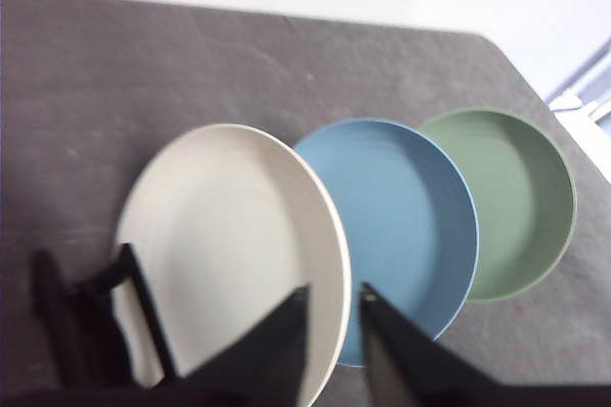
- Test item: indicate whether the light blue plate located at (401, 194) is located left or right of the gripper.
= right
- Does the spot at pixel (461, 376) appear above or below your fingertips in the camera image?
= below
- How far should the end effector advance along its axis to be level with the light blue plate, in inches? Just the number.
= 10.4
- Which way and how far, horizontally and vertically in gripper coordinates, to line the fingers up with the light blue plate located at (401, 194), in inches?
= right by 2.1, down by 2.2
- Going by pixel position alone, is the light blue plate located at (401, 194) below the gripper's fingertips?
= no
